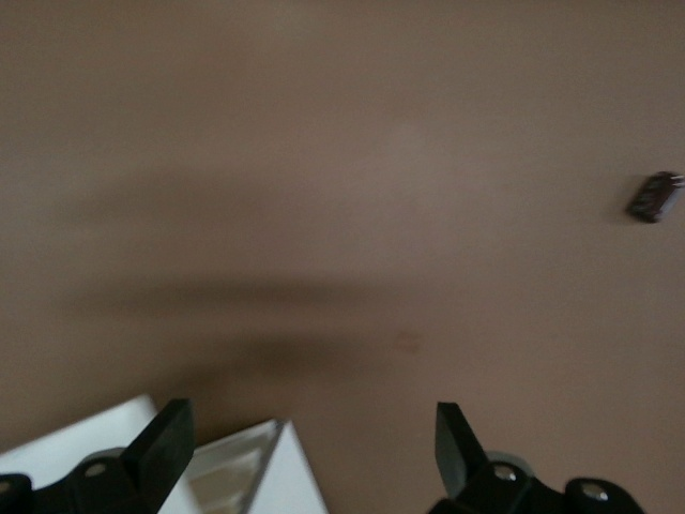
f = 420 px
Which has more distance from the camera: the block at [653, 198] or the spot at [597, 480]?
block at [653, 198]
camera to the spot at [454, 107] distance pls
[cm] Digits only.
47.0
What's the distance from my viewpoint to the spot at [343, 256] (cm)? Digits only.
48.7
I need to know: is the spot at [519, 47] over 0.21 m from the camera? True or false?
True
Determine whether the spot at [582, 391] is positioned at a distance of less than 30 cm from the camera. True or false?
False
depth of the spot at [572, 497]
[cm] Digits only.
9.5
